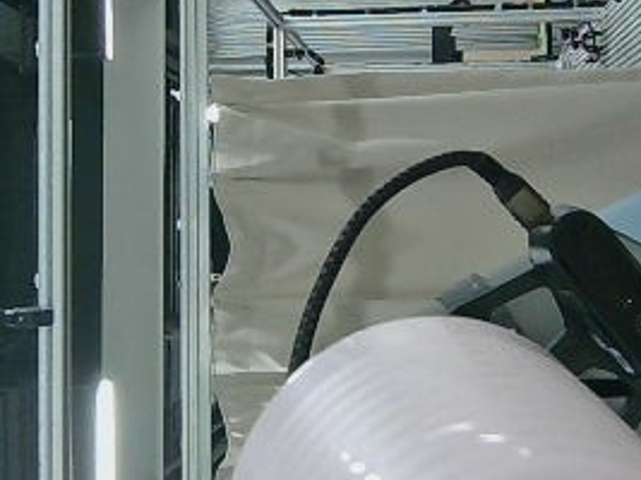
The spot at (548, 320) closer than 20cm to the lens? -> no
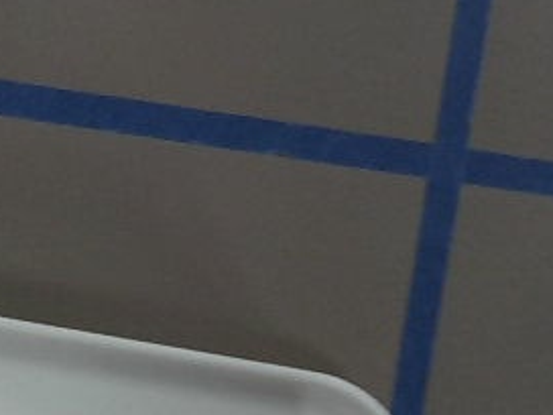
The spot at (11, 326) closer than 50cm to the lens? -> yes
